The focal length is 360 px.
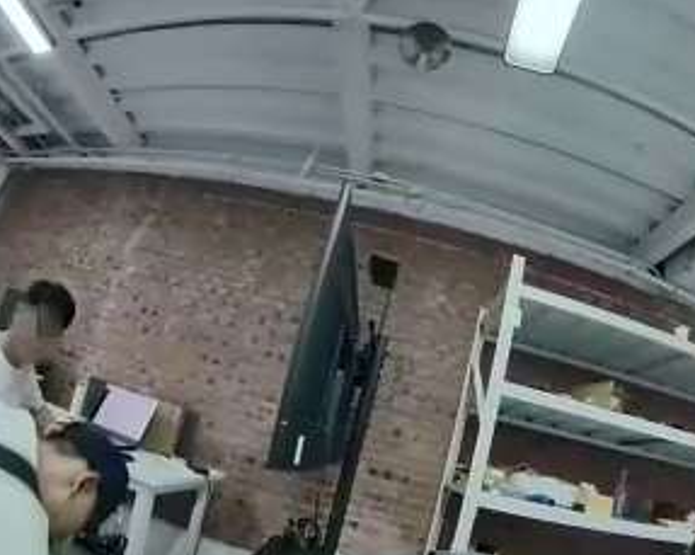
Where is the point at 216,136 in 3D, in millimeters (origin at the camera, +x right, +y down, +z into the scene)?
(-998, -1087, 2846)

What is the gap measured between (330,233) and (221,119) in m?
2.240

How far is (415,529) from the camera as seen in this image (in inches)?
60.15

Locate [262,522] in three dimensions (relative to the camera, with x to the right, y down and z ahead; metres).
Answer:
(-0.496, 1.236, 1.635)

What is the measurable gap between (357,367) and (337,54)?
4.843 feet

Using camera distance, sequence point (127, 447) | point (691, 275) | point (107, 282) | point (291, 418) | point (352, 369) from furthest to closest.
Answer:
1. point (107, 282)
2. point (691, 275)
3. point (127, 447)
4. point (352, 369)
5. point (291, 418)

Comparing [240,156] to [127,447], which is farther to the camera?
[240,156]

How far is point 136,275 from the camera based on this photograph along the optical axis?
241.8 cm

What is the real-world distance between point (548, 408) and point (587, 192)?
1.542 meters

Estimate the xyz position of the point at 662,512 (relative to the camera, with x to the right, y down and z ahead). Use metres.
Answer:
(1.520, 1.070, 1.105)

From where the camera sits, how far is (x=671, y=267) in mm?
1845

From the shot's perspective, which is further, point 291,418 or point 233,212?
point 233,212

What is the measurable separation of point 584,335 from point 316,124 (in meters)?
2.053

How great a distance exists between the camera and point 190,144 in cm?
300.7

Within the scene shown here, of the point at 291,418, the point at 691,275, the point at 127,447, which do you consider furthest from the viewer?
the point at 691,275

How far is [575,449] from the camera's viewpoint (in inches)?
61.92

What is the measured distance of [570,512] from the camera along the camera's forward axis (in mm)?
947

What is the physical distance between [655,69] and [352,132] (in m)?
1.573

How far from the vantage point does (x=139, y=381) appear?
6.818ft

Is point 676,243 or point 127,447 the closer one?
point 127,447

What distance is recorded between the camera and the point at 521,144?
196.9 cm

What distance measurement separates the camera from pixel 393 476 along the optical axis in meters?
1.666

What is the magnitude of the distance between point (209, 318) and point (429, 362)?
4.346ft
